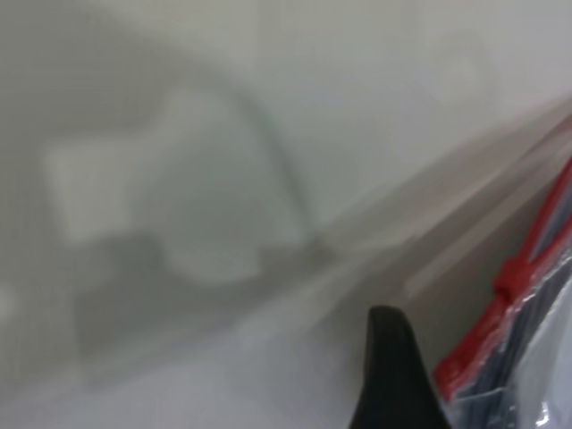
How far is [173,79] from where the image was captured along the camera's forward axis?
129 mm

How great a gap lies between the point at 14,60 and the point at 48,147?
0.059 ft

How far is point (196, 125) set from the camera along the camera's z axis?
13.3 centimetres

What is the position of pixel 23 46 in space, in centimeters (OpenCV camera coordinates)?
(-5.4, -3.5, 11.1)

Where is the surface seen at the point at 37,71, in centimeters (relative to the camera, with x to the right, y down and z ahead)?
(-5.2, -3.0, 11.3)

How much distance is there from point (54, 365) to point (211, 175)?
0.183 ft

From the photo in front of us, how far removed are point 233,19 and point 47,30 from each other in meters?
0.04

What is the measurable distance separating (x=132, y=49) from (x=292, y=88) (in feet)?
0.14

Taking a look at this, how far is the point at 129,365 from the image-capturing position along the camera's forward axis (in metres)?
0.13

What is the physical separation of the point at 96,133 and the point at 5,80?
0.065 ft

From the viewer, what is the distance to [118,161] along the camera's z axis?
12.4 centimetres

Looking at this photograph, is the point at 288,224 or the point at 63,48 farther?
the point at 288,224

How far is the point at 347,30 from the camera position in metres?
0.15

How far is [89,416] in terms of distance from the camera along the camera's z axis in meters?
0.13

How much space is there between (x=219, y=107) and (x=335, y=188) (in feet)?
0.14

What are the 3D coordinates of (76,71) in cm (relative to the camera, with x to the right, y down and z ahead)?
(-4.6, -3.2, 11.7)

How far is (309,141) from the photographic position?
151 millimetres

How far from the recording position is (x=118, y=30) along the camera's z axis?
0.12 m

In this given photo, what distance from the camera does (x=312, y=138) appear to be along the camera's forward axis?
152mm
